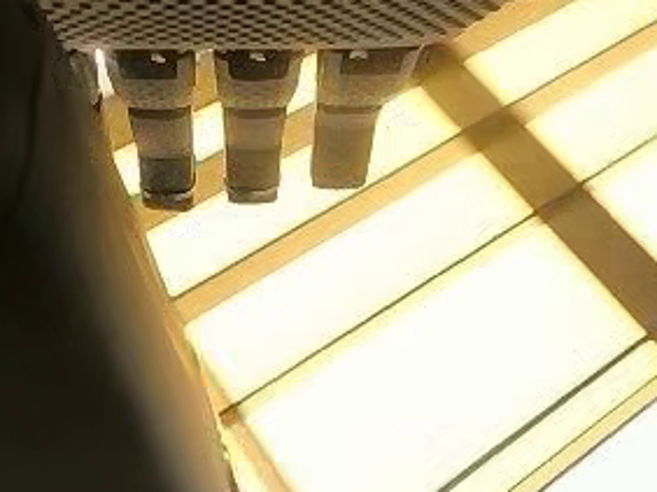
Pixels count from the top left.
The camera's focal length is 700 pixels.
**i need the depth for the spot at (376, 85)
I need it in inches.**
Roughly 5.2 in from the viewpoint.

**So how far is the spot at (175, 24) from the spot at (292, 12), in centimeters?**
Around 1.3 cm.

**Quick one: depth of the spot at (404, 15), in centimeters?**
7.8 cm or so.

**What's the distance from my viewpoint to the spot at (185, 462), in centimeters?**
The depth is 6.9 cm.

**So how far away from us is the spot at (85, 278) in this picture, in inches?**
It's 2.3 in away.

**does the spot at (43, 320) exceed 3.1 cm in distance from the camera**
yep

